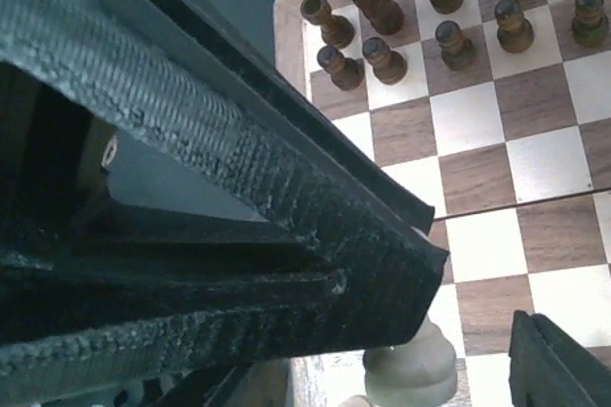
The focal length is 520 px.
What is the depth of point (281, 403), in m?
0.090
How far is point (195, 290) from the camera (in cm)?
7.2
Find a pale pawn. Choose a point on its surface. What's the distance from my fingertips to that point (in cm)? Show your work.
Where the fingertips would meet: pixel (398, 342), depth ~ 9.6 cm
Pale pawn: pixel (410, 375), depth ~ 8.2 cm
Ahead = object depth - fingertip depth = 8.2 - 9.6 = -1.4 cm
Right of the fingertips ~ 0.2 cm
Down from the fingertips ~ 0.1 cm
Straight-line distance = sqrt(ahead**2 + right**2 + down**2) = sqrt((-1.4)**2 + 0.2**2 + 0.1**2) = 1.4 cm
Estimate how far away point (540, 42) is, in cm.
23.1
